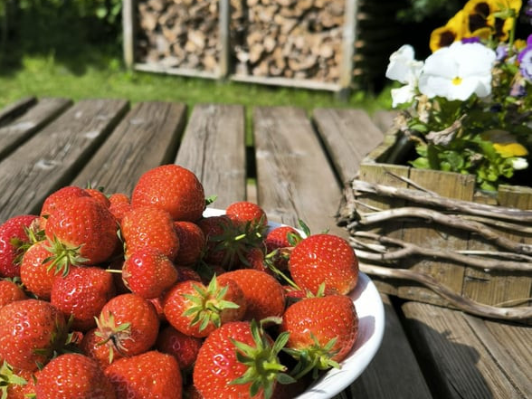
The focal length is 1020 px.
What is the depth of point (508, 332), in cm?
63.3
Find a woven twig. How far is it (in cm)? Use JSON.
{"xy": [440, 221], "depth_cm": 64.3}
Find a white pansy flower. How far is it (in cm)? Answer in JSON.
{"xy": [458, 71], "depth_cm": 63.4}
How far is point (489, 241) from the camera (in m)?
0.638
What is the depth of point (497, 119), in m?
0.704
